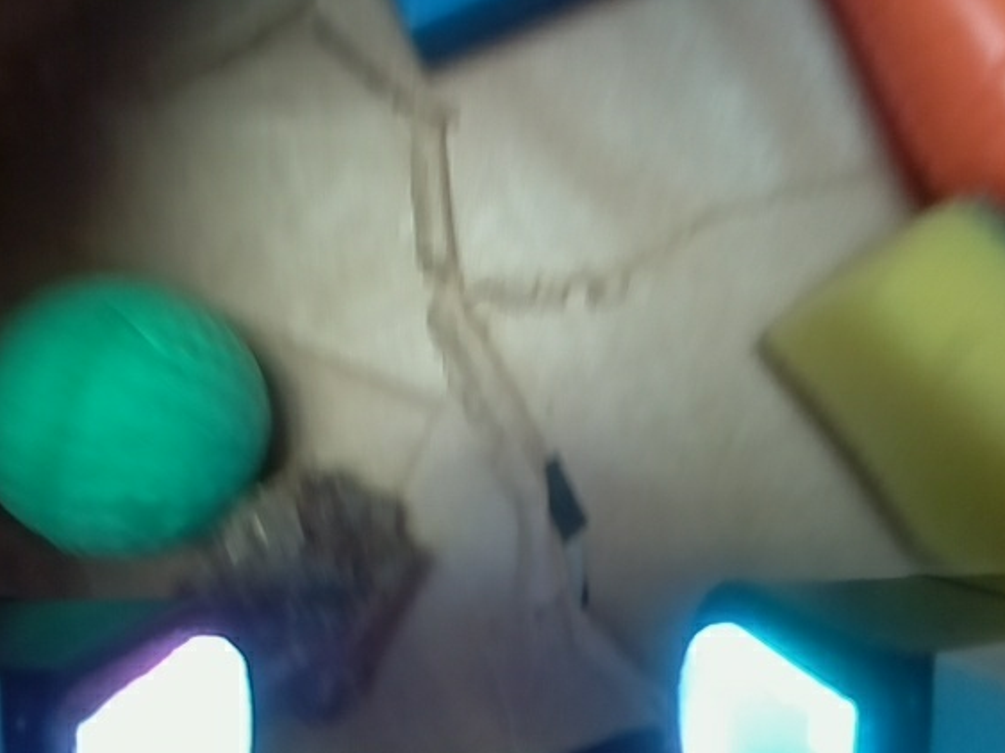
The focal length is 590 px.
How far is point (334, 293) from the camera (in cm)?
10.4
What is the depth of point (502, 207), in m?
0.101
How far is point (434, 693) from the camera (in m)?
0.105
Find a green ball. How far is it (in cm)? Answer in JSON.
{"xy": [116, 413], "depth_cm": 7.2}
